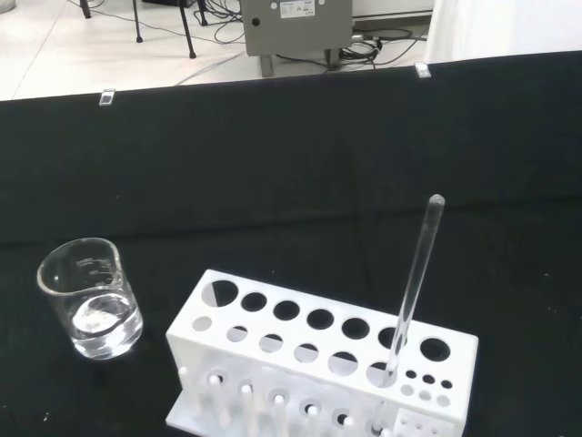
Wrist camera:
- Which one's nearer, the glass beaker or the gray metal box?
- the glass beaker
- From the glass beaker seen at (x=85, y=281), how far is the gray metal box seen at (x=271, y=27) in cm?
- 186.0 centimeters
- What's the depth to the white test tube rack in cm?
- 41.2 centimeters
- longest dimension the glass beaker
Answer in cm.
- 11.3 centimeters
